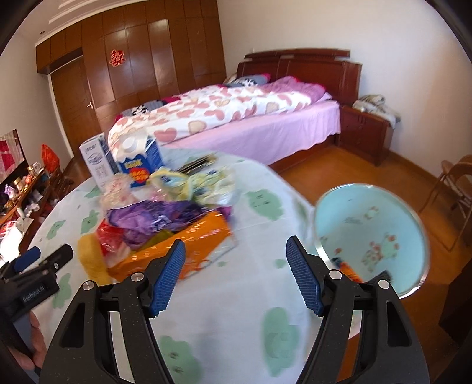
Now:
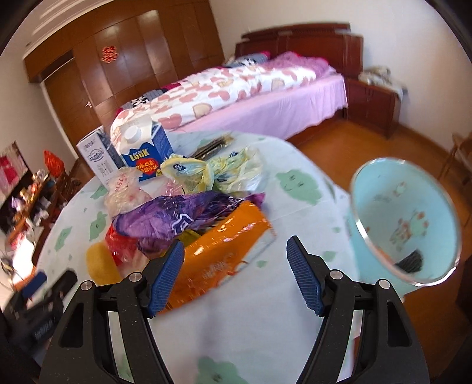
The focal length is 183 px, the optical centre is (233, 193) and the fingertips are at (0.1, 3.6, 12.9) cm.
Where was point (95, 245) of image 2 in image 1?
[86, 236]
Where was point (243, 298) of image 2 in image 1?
[205, 290]
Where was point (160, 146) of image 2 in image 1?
[152, 158]
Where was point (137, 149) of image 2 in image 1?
[131, 158]
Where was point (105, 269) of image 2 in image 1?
[94, 256]
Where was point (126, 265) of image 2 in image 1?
[111, 254]
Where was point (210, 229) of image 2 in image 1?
[180, 231]
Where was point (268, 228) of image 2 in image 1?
[228, 236]
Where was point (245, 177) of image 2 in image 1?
[219, 193]
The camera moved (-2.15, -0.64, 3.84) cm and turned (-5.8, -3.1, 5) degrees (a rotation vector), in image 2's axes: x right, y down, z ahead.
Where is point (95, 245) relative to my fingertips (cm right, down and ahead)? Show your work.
In image 1: (86, 236)
Lens distortion: too large to triangulate
Depth by eye ≈ 15.9 cm
Right of the camera ≈ -16.0 cm
Down from the camera ≈ 6.0 cm
From the fingertips = (right, down, depth) - fingertips = (-16.0, 6.0, 15.9) - (0.1, 3.6, 12.9) = (-16.1, 2.4, 3.0) cm
Is that point where the fingertips would close? no
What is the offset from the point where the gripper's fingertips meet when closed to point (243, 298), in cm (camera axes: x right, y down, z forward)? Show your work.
In image 1: (205, 290)
Lens distortion: large, but it mostly cancels out here
Corrected for the turn = (205, 290) rotated by (5.8, 3.1, -5) degrees = (223, 268)
Parallax in y = 268 - 298 = -30 px
Pixels from centre = 268 - 193 = 75 px
Depth = (focal length × move down - pixels from centre × move ahead) / parallax = (183 × (-0.64) - 75 × 3.84) / (-30) = (-117.12 - 288) / (-30) = -405.12 / (-30) = 13.5 cm
Right of the camera ≈ 0.8 cm
Down from the camera ≈ 8.8 cm
From the fingertips = (right, down, depth) - fingertips = (0.8, 8.8, 13.5) - (0.1, 3.6, 12.9) = (0.7, 5.2, 0.6) cm
Is that point where the fingertips would close? no
